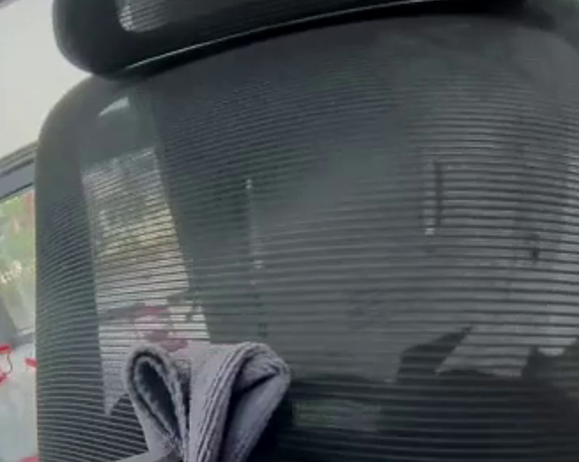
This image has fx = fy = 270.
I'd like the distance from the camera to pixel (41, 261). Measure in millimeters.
about 170 millimeters
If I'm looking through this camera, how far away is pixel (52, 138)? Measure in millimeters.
about 213 millimeters
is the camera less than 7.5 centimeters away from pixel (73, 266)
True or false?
false
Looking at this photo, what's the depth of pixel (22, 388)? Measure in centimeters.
about 40.7 centimeters
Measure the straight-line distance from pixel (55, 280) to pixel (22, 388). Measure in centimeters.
about 69.9 centimeters
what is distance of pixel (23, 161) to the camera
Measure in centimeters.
about 70.8 centimeters
